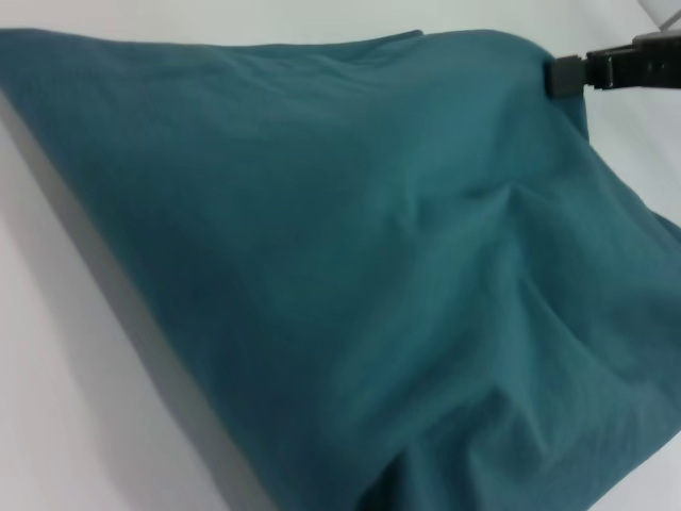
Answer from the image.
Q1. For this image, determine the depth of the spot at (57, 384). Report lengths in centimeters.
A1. approximately 18.0 cm

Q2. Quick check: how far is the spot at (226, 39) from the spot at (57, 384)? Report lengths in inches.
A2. approximately 6.8 in

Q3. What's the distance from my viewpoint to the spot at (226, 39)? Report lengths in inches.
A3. approximately 11.3 in

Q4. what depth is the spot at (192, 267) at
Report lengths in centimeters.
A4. approximately 20.6 cm

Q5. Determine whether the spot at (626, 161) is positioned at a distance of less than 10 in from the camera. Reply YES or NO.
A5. NO

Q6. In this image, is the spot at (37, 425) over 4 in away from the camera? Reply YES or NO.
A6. YES

